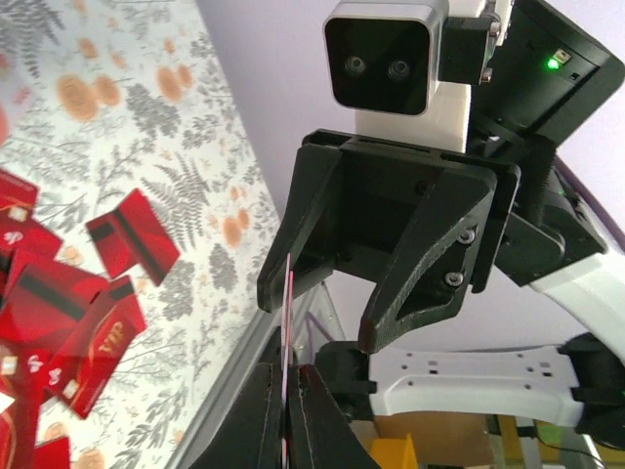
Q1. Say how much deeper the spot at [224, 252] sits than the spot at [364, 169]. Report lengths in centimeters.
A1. 33.4

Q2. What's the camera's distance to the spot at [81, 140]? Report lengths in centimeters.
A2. 34.7

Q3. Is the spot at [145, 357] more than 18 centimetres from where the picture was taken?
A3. yes

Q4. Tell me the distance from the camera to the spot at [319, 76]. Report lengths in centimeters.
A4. 64.4

